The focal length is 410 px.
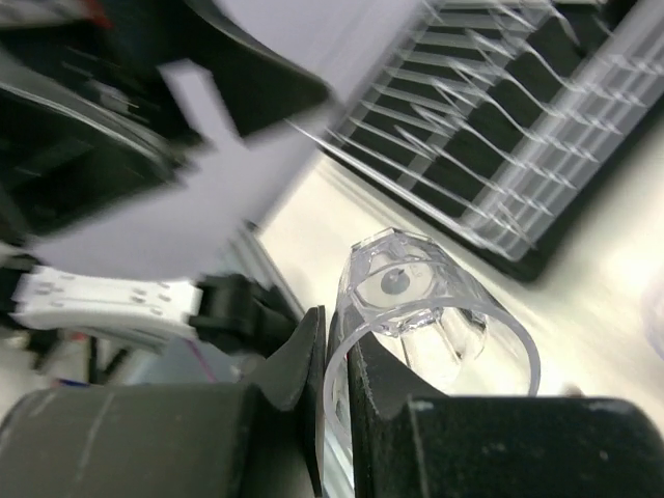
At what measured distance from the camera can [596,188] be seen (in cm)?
34.3

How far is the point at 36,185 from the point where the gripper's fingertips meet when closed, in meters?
0.128

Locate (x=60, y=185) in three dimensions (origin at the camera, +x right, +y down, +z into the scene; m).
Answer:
(-0.110, -0.028, 0.158)

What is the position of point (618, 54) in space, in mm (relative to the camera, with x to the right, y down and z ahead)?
(243, -175, 352)

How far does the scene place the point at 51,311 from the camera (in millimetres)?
445

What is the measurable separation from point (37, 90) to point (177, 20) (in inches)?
4.18

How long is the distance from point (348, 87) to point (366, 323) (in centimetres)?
69.4

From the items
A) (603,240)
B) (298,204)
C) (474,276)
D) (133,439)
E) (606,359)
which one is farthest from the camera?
(298,204)

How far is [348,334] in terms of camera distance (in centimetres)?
11.4

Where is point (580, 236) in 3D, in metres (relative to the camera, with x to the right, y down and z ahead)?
(0.224, -0.018, 0.378)

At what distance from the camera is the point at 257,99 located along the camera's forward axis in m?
0.218

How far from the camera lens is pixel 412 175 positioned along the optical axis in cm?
49.5

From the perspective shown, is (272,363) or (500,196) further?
(500,196)

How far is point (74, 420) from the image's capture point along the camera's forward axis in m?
0.032

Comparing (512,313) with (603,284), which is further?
(512,313)

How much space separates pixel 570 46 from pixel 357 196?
317mm

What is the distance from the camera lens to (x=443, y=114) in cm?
50.1

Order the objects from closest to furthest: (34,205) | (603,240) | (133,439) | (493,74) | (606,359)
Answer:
(133,439), (34,205), (606,359), (603,240), (493,74)

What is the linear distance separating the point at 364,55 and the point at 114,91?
23.48 inches

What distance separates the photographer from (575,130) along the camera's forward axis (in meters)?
0.369

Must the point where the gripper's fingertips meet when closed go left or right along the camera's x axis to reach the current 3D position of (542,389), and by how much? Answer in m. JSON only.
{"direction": "right", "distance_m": 0.018}

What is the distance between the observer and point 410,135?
52.5 centimetres

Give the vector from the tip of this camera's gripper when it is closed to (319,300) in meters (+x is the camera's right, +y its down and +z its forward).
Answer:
(-0.029, 0.045, 0.427)

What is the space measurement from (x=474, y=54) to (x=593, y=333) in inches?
14.33

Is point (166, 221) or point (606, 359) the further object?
point (166, 221)

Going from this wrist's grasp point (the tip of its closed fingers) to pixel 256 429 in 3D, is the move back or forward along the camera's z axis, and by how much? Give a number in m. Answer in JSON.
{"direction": "back", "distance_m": 0.112}

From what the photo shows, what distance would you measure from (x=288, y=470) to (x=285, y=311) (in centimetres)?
53.7
